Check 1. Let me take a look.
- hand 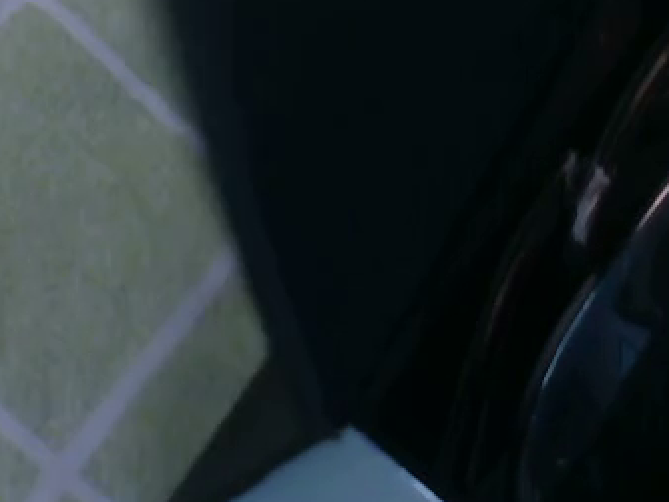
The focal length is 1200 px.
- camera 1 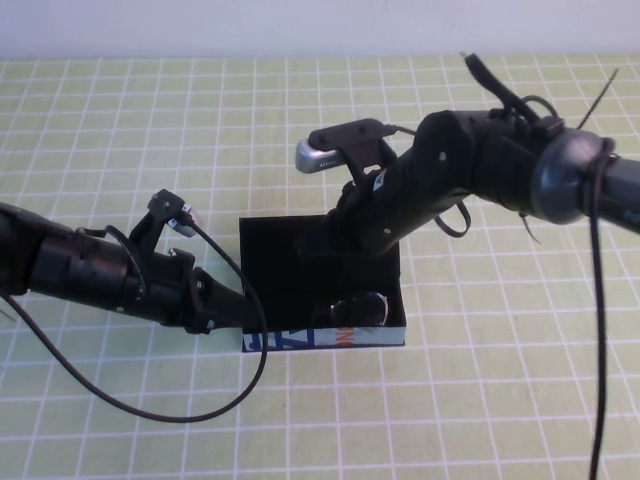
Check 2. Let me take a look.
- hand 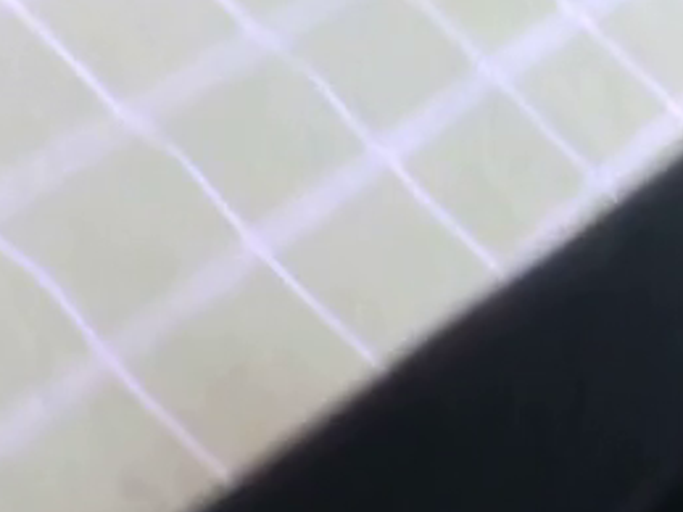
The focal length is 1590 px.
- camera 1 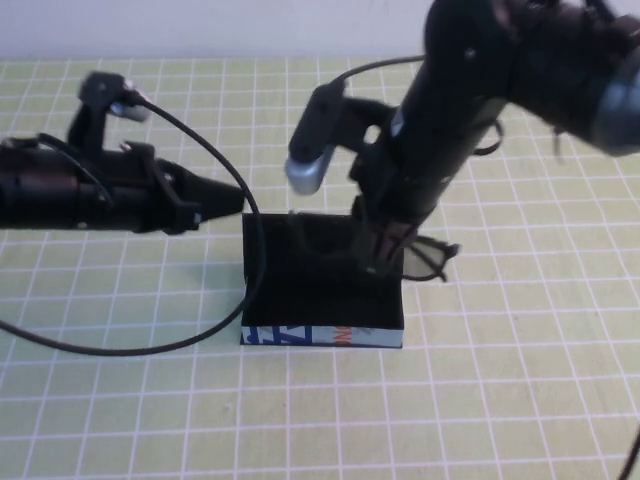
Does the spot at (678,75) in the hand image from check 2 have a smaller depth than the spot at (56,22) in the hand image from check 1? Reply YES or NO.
NO
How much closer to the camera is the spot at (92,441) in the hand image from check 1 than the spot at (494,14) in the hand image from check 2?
29.0 centimetres
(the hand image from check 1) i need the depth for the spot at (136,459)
12.9 centimetres
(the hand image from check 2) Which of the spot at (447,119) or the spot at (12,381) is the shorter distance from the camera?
The spot at (12,381)
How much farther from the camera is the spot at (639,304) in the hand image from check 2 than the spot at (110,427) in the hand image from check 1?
14.6 centimetres
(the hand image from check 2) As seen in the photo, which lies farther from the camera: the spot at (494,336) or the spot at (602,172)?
The spot at (602,172)
